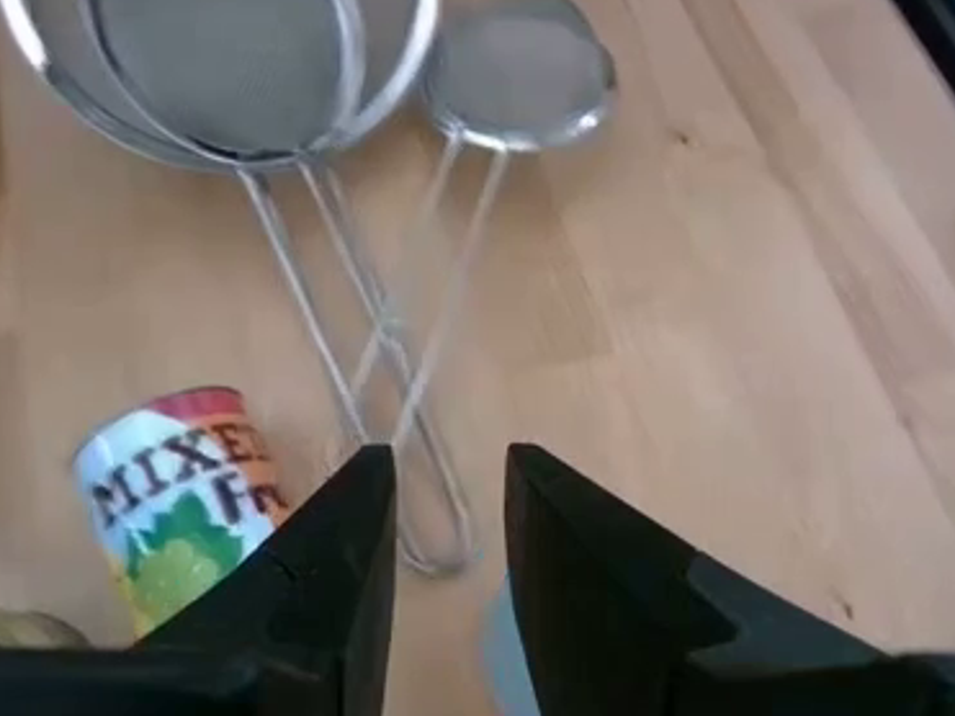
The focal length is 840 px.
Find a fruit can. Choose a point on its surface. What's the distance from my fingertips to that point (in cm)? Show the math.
Where the fingertips would meet: pixel (445, 476), depth ≈ 11.0 cm
Fruit can: pixel (173, 467), depth ≈ 26.1 cm
Forward = object depth − fingertip depth = 26.1 − 11.0 = 15.1 cm
Right of the fingertips ≈ -7.1 cm
Down from the fingertips ≈ 2.4 cm
Total distance = √(forward² + right² + down²) = √(15.1² + (-7.1)² + 2.4²) = 16.9 cm
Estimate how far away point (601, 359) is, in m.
0.33
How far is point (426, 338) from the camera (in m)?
0.34
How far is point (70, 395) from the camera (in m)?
0.34
